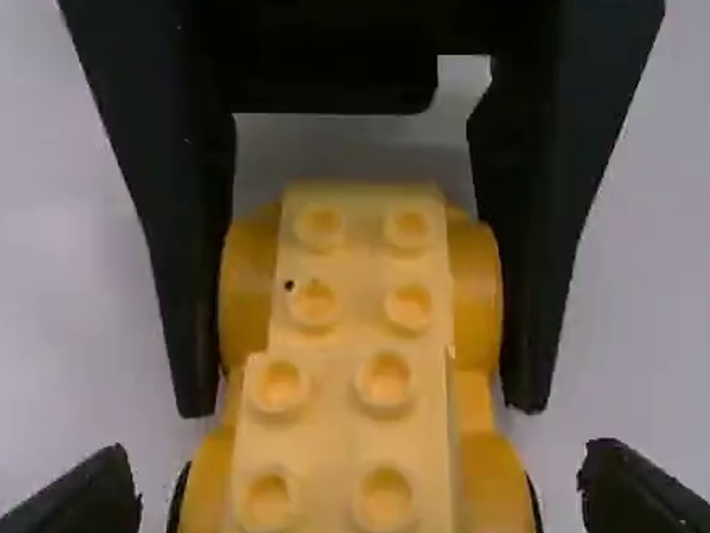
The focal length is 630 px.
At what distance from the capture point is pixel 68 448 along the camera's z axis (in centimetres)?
13.5

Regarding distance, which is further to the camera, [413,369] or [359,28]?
[359,28]

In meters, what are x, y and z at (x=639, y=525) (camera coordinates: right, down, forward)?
(0.035, 0.032, 0.077)

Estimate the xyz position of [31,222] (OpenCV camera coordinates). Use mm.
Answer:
(-86, -12, 166)

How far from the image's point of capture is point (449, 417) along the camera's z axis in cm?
10.1

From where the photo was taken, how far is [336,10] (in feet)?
0.400

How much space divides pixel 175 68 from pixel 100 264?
0.243 feet

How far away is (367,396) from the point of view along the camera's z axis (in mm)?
98

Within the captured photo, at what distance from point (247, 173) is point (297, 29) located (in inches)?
2.16

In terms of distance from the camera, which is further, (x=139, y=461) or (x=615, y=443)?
(x=139, y=461)

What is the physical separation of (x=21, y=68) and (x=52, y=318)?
9.6 cm

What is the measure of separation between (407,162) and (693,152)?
3.43 inches

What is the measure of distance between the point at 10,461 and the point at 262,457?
7.0cm

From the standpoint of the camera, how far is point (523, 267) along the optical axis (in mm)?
118

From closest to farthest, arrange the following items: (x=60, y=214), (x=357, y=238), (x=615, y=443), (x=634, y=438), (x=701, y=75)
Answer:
(x=615, y=443) → (x=357, y=238) → (x=634, y=438) → (x=60, y=214) → (x=701, y=75)

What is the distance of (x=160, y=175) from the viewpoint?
0.108 metres

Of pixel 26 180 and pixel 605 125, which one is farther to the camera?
pixel 26 180

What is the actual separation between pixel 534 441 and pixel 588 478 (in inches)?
1.75

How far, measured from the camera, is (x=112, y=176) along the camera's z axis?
0.576 feet

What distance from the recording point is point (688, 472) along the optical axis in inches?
5.33

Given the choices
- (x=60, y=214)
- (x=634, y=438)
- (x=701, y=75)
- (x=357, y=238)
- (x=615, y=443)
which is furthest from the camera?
(x=701, y=75)

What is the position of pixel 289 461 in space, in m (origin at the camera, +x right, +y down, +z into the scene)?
(-0.010, 0.029, 0.095)

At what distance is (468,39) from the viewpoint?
0.135m
